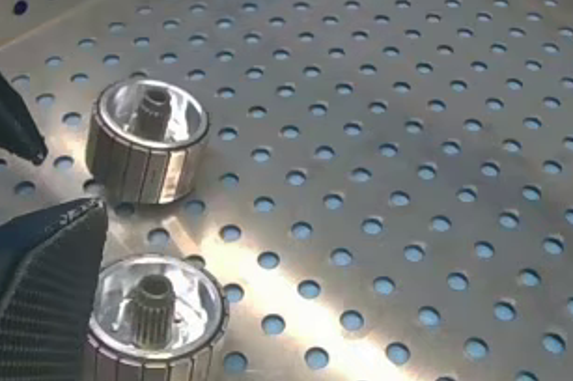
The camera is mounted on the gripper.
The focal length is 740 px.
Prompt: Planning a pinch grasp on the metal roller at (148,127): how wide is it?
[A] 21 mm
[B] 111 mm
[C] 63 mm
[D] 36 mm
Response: [D] 36 mm

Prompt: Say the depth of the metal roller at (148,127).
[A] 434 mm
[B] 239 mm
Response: [B] 239 mm

